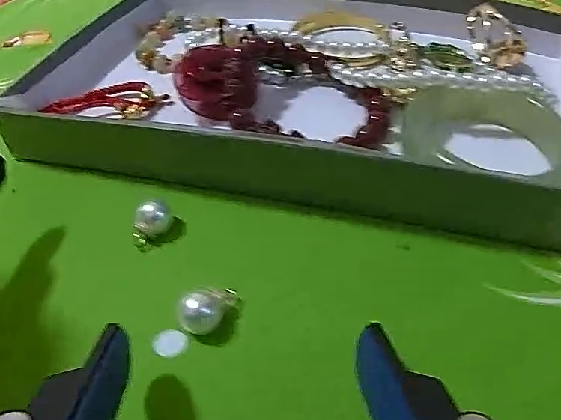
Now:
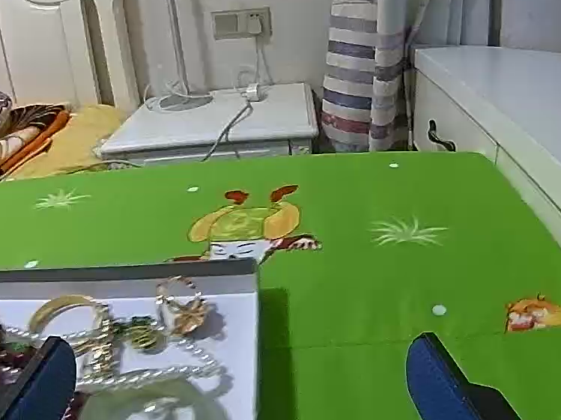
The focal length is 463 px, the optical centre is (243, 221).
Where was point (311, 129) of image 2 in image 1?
out of view
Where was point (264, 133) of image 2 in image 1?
out of view
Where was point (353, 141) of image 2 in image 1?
hidden
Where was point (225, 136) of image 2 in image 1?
out of view
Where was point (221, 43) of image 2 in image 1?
out of view
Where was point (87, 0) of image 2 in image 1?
out of view
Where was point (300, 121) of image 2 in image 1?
out of view
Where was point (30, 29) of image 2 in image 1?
out of view
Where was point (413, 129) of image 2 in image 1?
out of view
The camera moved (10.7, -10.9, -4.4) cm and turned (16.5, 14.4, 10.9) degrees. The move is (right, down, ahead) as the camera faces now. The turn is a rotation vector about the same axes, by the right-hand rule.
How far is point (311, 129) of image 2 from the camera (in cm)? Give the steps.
Same point in image 1: out of view, so can't triangulate
Depth by eye ≈ 102.8 cm
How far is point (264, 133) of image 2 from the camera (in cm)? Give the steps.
Same point in image 1: out of view, so can't triangulate
Depth by eye ≈ 102.9 cm
